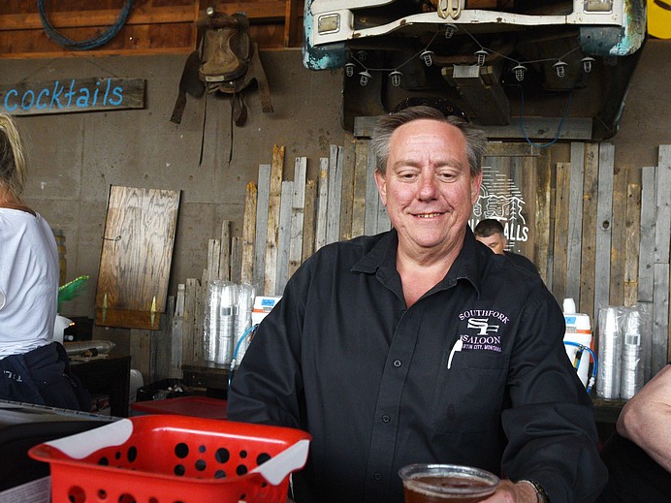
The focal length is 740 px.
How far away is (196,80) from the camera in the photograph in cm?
577

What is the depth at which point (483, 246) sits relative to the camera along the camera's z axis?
171 cm

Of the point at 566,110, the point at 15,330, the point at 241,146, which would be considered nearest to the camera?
the point at 15,330

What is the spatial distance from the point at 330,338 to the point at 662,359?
3.72 m

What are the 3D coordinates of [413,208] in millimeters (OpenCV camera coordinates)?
(168, -91, 1587)

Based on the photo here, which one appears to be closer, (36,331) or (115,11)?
(36,331)

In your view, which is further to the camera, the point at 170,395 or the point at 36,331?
the point at 170,395

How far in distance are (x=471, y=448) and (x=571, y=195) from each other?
12.1 feet

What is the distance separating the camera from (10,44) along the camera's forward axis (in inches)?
266

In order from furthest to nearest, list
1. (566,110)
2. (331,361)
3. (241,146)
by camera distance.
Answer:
(241,146) > (566,110) > (331,361)

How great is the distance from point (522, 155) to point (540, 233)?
0.54m

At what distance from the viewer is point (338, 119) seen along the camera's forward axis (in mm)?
5473

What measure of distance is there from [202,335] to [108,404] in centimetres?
146

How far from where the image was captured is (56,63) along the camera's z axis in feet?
21.0

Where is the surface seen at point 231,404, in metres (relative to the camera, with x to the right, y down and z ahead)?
(-0.21, 0.32, 1.55)

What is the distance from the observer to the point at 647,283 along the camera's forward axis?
15.4ft

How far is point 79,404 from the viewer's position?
8.82ft

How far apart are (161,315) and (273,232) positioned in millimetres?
1152

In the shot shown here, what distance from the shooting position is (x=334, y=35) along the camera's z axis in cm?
358

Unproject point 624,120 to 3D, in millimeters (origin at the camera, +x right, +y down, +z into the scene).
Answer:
(1926, -874, 4814)

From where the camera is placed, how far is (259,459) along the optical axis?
0.96 meters

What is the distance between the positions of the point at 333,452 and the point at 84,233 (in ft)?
16.8

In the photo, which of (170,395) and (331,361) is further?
(170,395)
